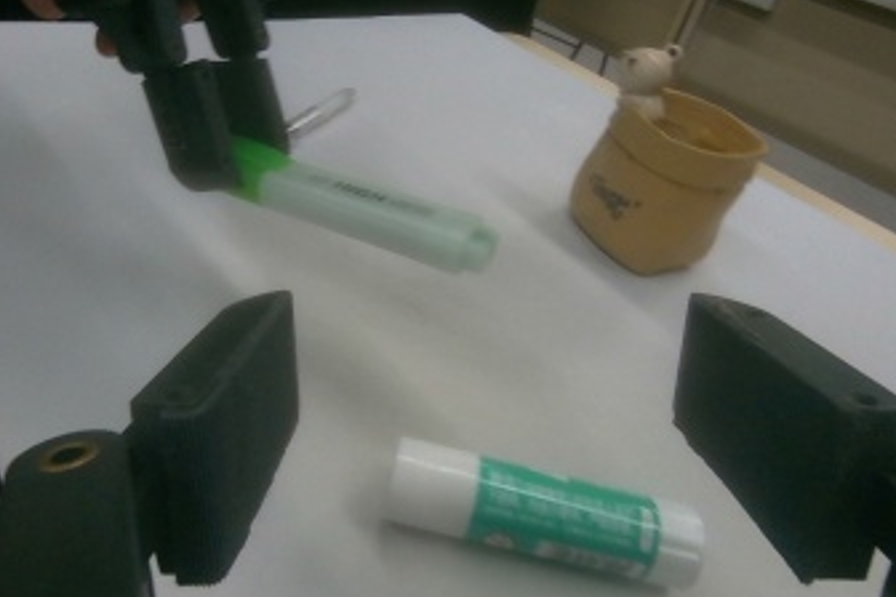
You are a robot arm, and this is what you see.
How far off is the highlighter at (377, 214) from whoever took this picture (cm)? Around 18.5 cm.
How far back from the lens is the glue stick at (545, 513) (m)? 0.173 m.
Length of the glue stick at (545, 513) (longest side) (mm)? Roughly 97 mm at its longest.
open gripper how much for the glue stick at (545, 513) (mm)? Approximately 25 mm.
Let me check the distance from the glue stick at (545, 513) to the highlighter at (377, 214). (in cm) That's roughly 10.5 cm.
